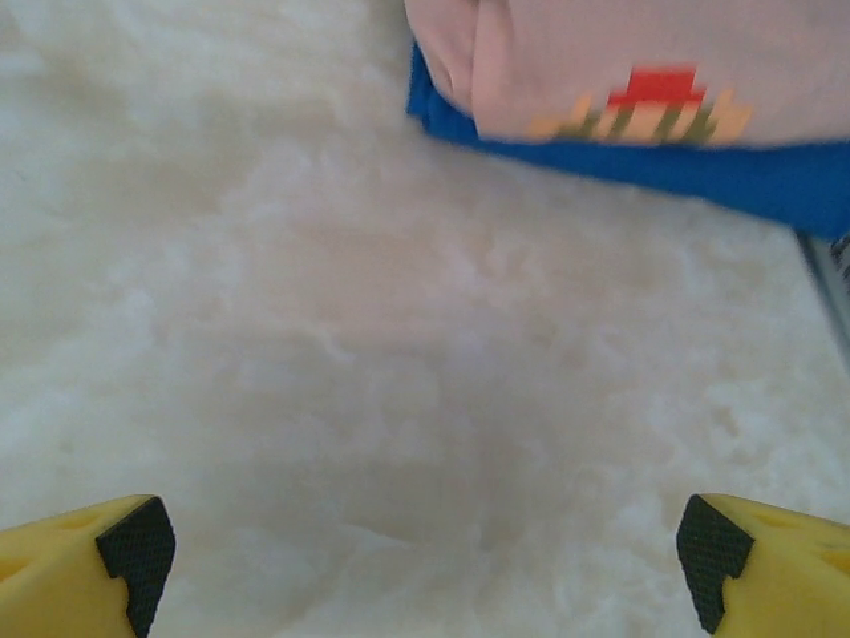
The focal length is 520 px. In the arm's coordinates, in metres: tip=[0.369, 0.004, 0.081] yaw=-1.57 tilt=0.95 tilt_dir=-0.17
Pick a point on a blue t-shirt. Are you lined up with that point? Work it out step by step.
Blue t-shirt: at (744, 180)
Where the gripper would land if lowered straight down: (370, 551)
Error right in the picture ~ 0.161 m
Error up in the picture ~ 0.157 m
Picture right, in the arm's axes = (cos(yaw), sin(yaw)) = (cos(-1.57), sin(-1.57)) = (0.001, -1.000)
Picture up, in the arm's axes = (-sin(yaw), cos(yaw)) = (1.000, 0.001)
Move = error right * picture right + error up * picture up = 0.161 * (0.001, -1.000) + 0.157 * (1.000, 0.001) = (0.157, -0.161) m
Target = tip + move = (0.369, 0.004) + (0.157, -0.161) = (0.526, -0.157) m
Distance to move = sqrt(0.157**2 + (-0.161)**2) = 0.225 m
Lined up (within 0.02 m)? 0.225 >= 0.02, so no
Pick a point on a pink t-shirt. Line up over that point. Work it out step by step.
Pink t-shirt: at (638, 60)
Where the gripper would land if lowered straight down: (370, 551)
Error right in the picture ~ 0.078 m
Error up in the picture ~ 0.157 m
Picture right, in the arm's axes = (cos(yaw), sin(yaw)) = (cos(-1.57), sin(-1.57)) = (0.001, -1.000)
Picture up, in the arm's axes = (-sin(yaw), cos(yaw)) = (1.000, 0.001)
Move = error right * picture right + error up * picture up = 0.078 * (0.001, -1.000) + 0.157 * (1.000, 0.001) = (0.157, -0.078) m
Target = tip + move = (0.369, 0.004) + (0.157, -0.078) = (0.526, -0.074) m
Distance to move = sqrt(0.157**2 + (-0.078)**2) = 0.175 m
Lined up before moving (within 0.02 m)? 0.175 >= 0.02, so no
